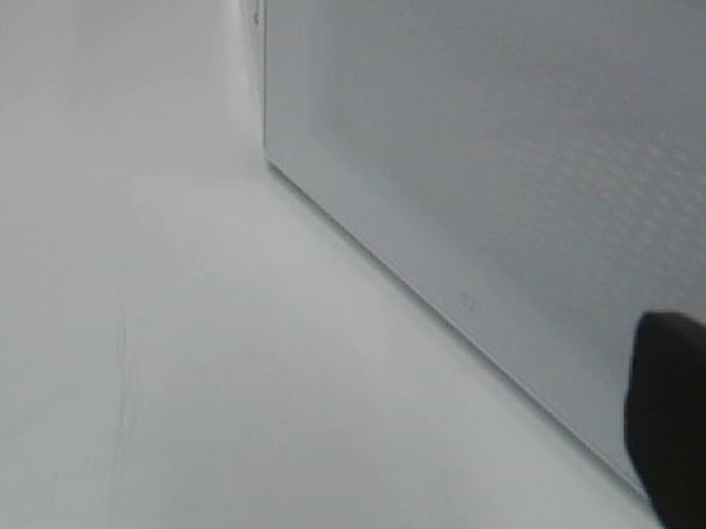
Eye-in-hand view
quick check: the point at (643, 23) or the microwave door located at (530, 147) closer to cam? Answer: The point at (643, 23) is in front.
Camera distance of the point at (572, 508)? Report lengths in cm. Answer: Its depth is about 42.1 centimeters.
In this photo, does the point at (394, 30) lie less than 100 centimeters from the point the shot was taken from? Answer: yes
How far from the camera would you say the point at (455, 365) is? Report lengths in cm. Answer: 46.8 centimeters from the camera.
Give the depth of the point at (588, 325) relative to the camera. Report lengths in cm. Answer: It's roughly 39.1 centimeters from the lens.
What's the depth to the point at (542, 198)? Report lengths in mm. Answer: Its depth is about 373 millimeters.
